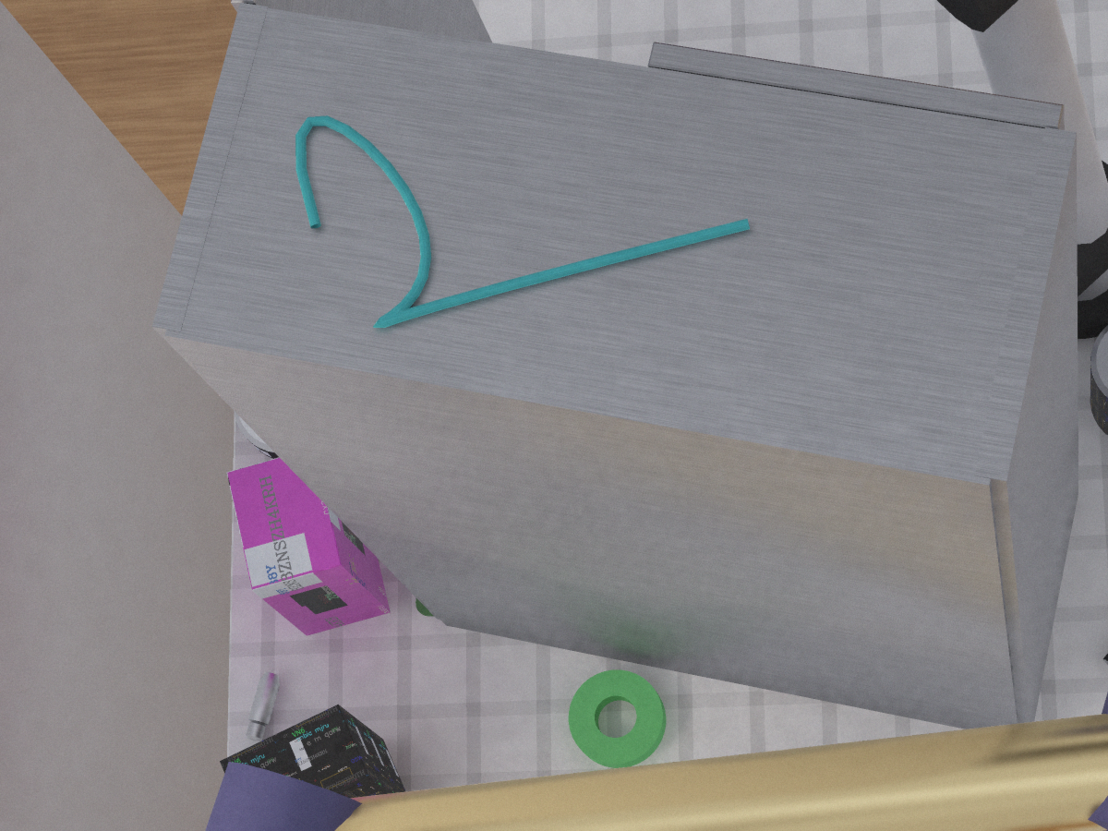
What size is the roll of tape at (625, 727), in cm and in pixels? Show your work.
Real size: about 7.5 cm
Endpoints: (582, 684), (651, 753)
Apparent size = sqrt((651 - 582)^2 + (753 - 684)^2) = 98 px
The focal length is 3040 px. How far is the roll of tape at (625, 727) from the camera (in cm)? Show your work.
Distance = focal length * real size / apparent size = 3040 * 7.5 / 98 = 232.7 cm
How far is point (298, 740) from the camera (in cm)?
218.8
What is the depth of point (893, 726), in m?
2.271
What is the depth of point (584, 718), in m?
2.292
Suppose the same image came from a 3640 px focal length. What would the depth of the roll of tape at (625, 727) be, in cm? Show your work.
Distance = focal length * real size / apparent size = 3640 * 7.5 / 98 = 278.6 cm
